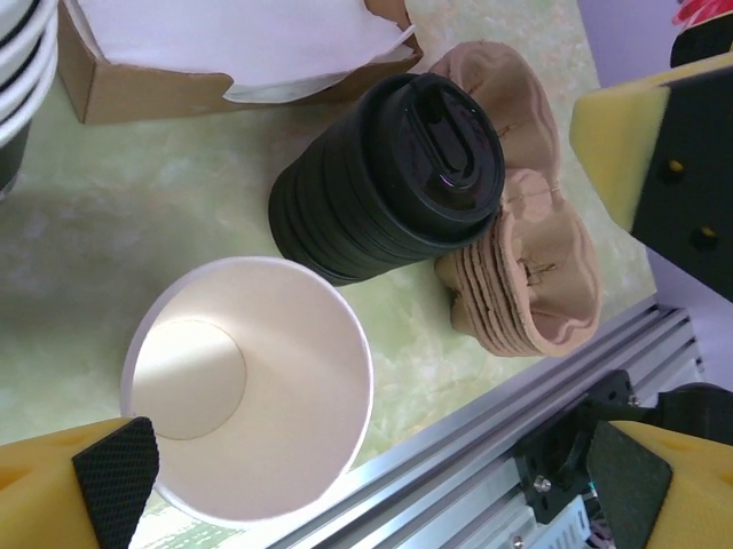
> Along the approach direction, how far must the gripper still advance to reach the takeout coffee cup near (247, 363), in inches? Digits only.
5.0
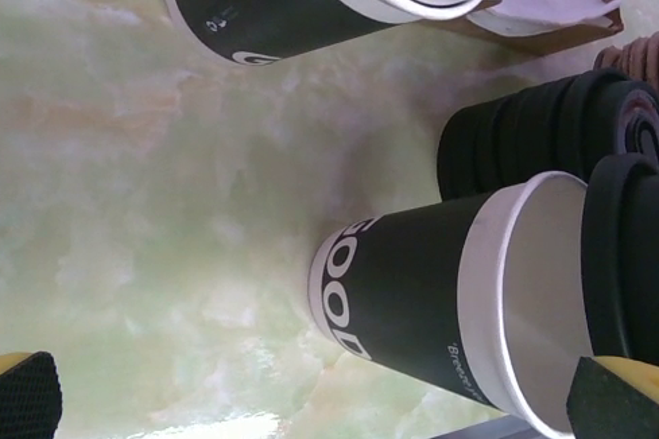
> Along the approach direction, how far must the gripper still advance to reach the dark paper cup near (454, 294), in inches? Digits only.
2.5
